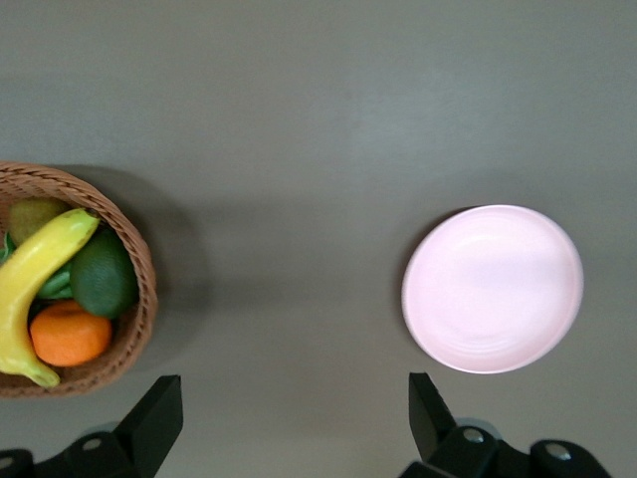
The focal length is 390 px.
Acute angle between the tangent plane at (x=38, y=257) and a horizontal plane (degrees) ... 18°
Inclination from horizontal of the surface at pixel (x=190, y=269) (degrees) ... 0°
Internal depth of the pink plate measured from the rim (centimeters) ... 1.6 centimeters
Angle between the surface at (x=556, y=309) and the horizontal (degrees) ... 23°
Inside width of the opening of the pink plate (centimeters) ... 18.6 centimeters
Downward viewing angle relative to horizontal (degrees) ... 80°
